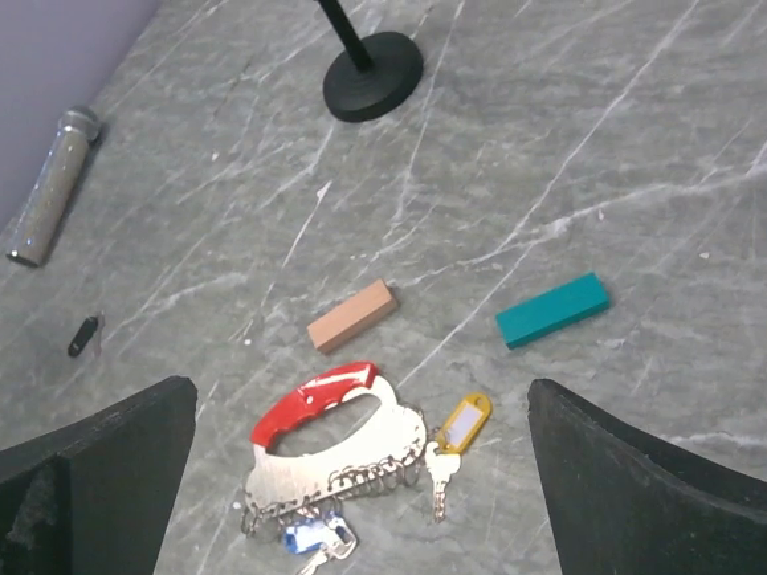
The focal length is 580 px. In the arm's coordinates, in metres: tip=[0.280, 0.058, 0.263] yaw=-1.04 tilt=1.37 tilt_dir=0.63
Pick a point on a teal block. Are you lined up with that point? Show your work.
Teal block: pixel (575, 301)
Going straight down, the gripper lands at: (543, 520)
Gap right in the picture ≈ 0.042 m
Gap up in the picture ≈ 0.139 m
Picture right, in the arm's axes = (cos(yaw), sin(yaw)) = (cos(-1.04), sin(-1.04)) = (0.506, -0.862)
Picture up, in the arm's axes = (-sin(yaw), cos(yaw)) = (0.862, 0.506)
Move = gap right × picture right + gap up × picture up = 0.042 × (0.506, -0.862) + 0.139 × (0.862, 0.506) = (0.141, 0.034) m
Goal = tip + move = (0.280, 0.058) + (0.141, 0.034) = (0.421, 0.092) m
Length of the move = √(0.141² + 0.034²) = 0.145 m
Lined up (within 0.02 m)? 0.145 ≥ 0.02, so no
